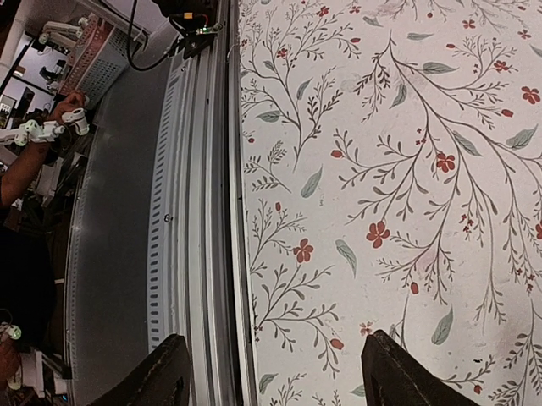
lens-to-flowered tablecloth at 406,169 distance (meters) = 0.200
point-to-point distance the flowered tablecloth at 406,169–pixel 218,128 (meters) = 0.240
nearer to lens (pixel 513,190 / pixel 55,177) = pixel 513,190
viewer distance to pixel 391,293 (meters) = 0.182
